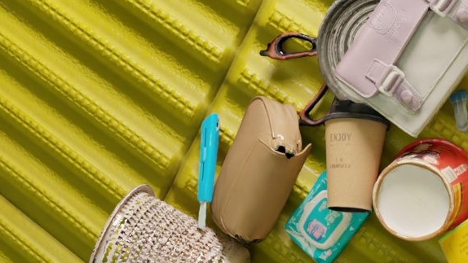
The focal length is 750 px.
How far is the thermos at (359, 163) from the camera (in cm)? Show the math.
Opposite edges: (359, 104), (339, 210)
Physical size across the view ≈ 14.8 cm
Size in the image = √((359 - 339)² + (210 - 104)²) = 108 px
Depth = focal length · physical size / size in the image = 750 · 14.8 / 108 = 102.8 cm
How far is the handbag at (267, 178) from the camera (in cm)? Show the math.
Opposite edges: (289, 104), (231, 237)
Physical size across the view ≈ 20.7 cm
Size in the image = √((289 - 231)² + (237 - 104)²) = 145 px
Depth = focal length · physical size / size in the image = 750 · 20.7 / 145 = 107.1 cm
